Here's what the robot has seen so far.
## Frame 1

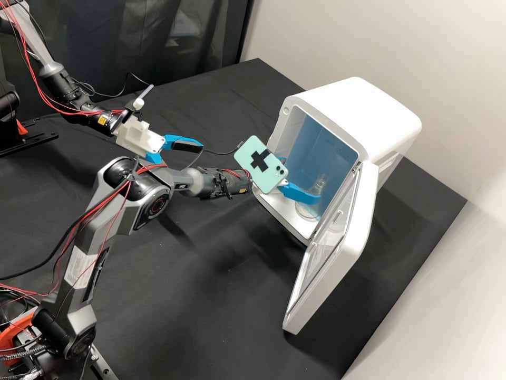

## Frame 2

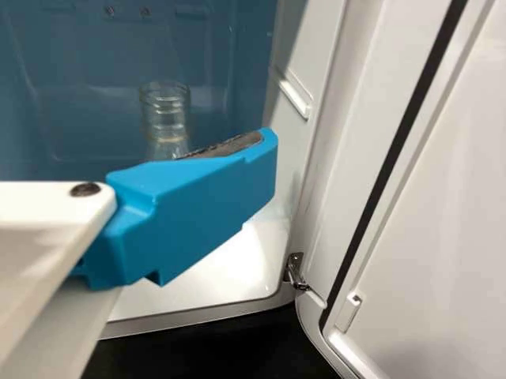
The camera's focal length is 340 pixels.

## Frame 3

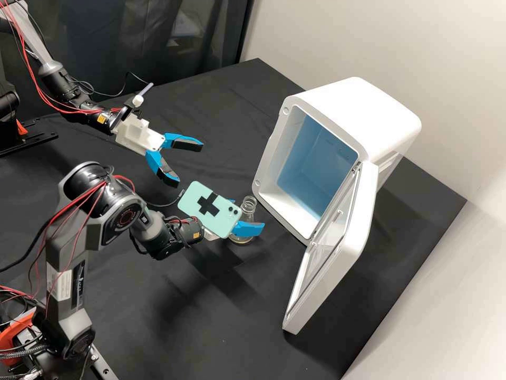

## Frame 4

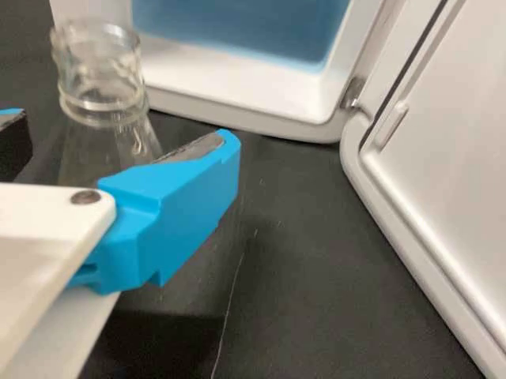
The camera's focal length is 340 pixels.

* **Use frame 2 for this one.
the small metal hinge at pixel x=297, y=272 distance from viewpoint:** 10.9 inches
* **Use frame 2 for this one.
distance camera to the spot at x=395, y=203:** 7.4 inches
